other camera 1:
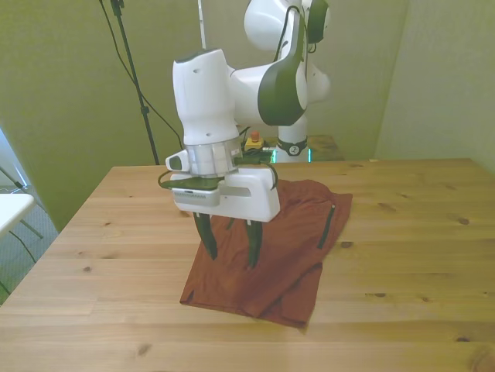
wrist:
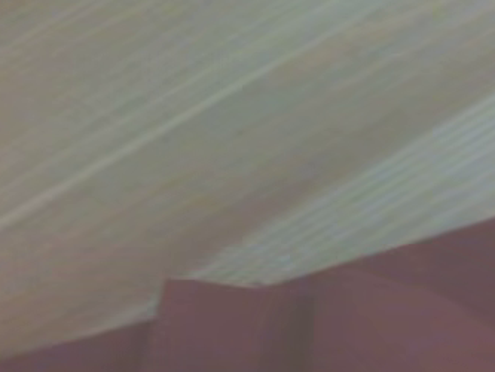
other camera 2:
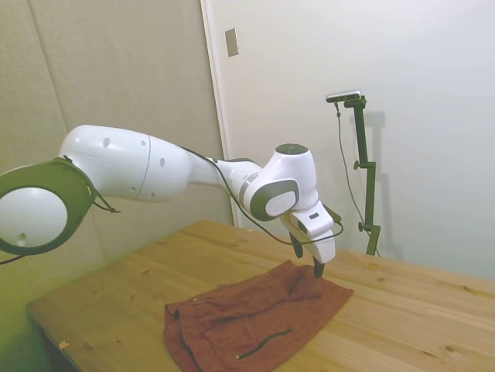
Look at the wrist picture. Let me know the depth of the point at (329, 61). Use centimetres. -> It's about 23.8 cm away.
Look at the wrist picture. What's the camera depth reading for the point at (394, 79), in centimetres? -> The point at (394, 79) sits about 23.4 cm away.
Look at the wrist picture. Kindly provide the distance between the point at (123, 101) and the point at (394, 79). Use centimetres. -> Roughly 7.3 cm.
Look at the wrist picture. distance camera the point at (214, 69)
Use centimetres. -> I'd estimate 24.4 cm.
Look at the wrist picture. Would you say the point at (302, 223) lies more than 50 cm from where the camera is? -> No.
